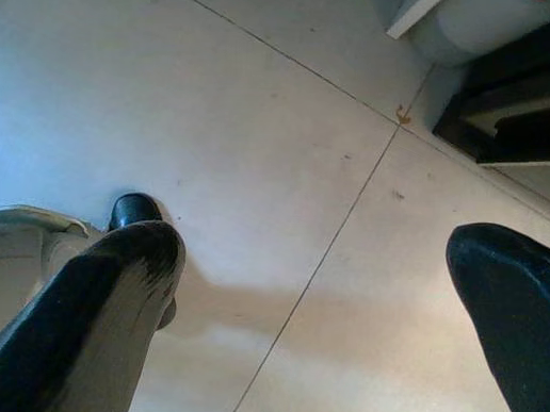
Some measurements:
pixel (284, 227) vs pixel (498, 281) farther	pixel (284, 227)
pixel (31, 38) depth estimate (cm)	60.2
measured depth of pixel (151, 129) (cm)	63.1
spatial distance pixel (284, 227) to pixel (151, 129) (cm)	24.6
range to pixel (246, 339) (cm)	68.0
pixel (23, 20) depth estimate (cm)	59.9
